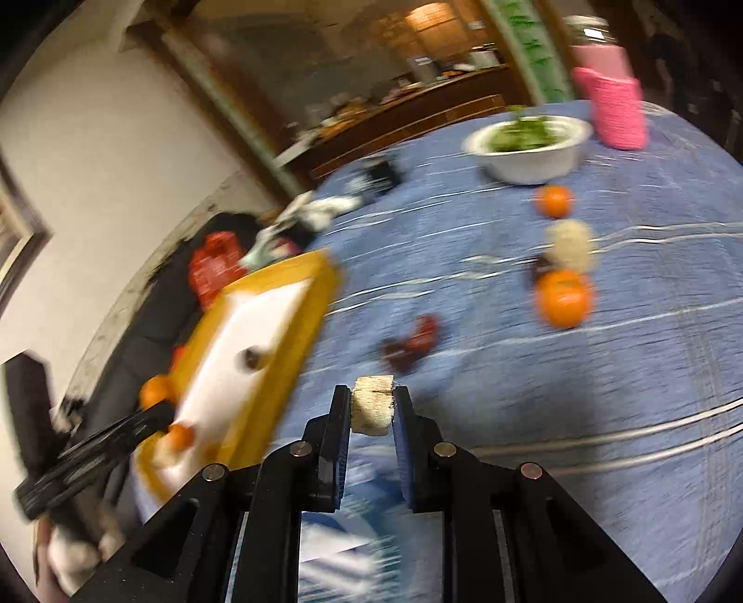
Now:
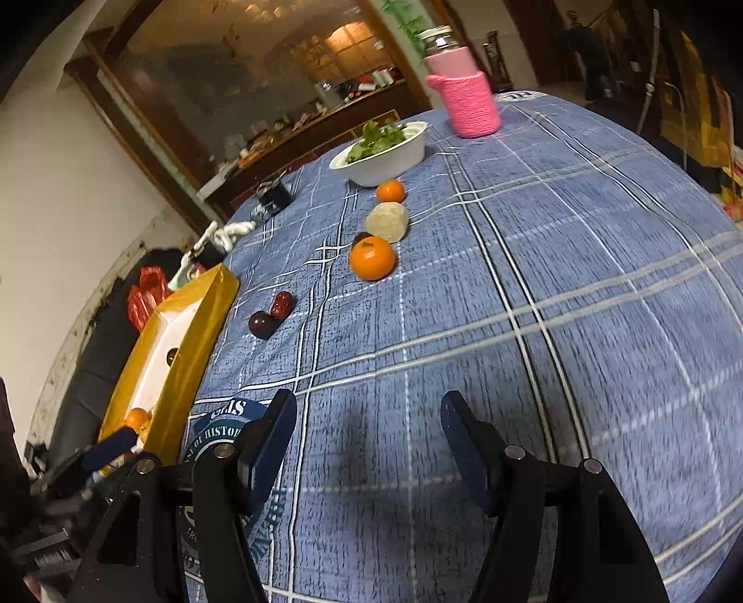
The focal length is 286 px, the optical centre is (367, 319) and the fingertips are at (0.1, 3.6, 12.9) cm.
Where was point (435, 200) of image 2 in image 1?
[607, 225]
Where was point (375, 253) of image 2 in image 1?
[572, 296]
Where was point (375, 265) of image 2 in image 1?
[572, 311]
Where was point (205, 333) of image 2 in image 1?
[298, 340]
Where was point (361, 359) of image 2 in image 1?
[563, 446]
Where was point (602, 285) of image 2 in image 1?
out of view
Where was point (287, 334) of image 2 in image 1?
[434, 379]
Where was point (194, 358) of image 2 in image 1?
[282, 376]
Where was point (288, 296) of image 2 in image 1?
[433, 324]
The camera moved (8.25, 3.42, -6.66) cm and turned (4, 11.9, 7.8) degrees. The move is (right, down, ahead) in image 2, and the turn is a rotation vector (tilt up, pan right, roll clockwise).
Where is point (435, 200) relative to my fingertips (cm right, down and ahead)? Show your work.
In image 1: (607, 225)
Lens distortion: too large to triangulate
Depth by eye ≈ 27.6 cm
Right of the camera ≈ 7.2 cm
Down from the camera ≈ -12.6 cm
From the fingertips = (right, down, depth) - fingertips = (7.2, -12.6, 27.6) - (0.1, 3.6, 12.9) = (7.1, -16.2, 14.7) cm
Between the fingers? no
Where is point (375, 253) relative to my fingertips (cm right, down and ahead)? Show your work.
In image 1: (572, 296)
Lens distortion: too large to triangulate
Depth by eye ≈ 21.7 cm
Right of the camera = (x - centre x) · depth / focal length = (375 - 367) · 21.7 / 286 = 0.6 cm
Down from the camera = (y - centre y) · depth / focal length = (253 - 319) · 21.7 / 286 = -5.0 cm
From the fingertips = (right, down, depth) - fingertips = (0.6, -5.0, 21.7) - (0.1, 3.6, 12.9) = (0.5, -8.6, 8.8) cm
Between the fingers? no
